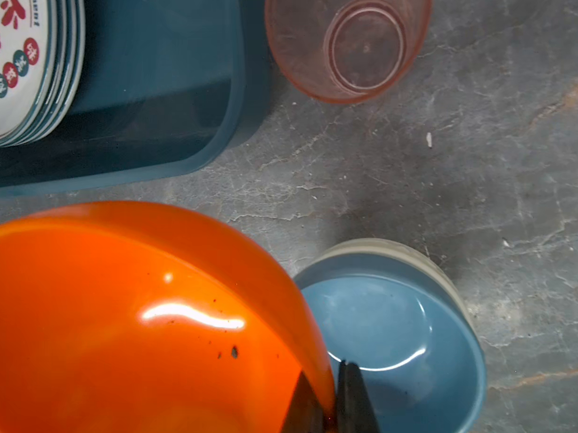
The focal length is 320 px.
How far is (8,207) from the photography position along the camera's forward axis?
37.0 centimetres

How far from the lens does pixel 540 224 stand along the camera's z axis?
184mm

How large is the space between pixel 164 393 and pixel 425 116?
19.5 cm

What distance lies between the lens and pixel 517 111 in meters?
0.17

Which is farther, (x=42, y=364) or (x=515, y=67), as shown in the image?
(x=515, y=67)

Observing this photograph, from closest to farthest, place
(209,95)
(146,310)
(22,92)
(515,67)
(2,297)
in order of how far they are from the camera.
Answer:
(2,297)
(146,310)
(515,67)
(209,95)
(22,92)

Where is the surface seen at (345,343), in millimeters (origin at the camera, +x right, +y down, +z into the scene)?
(38, 77, 205)

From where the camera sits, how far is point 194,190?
10.91 inches

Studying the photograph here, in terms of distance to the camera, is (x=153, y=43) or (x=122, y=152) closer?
(x=153, y=43)

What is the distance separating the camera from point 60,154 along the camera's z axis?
316mm

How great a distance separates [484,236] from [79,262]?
216 mm

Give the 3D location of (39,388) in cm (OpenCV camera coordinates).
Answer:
(-8.0, 5.2, 11.6)

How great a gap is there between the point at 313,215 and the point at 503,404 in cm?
19.1

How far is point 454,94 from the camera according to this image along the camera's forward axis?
186 millimetres

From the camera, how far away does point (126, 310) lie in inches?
4.76

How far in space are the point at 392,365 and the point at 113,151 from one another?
274 mm

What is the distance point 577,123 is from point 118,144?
338 mm

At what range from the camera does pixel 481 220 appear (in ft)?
0.65

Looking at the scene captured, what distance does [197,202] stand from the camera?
27.8cm

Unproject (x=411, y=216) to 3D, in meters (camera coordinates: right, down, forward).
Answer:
(0.087, 0.000, 0.214)

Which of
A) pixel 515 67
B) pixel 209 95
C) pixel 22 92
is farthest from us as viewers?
pixel 22 92

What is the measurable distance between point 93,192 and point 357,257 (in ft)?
0.89

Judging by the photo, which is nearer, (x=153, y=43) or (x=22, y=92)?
(x=153, y=43)
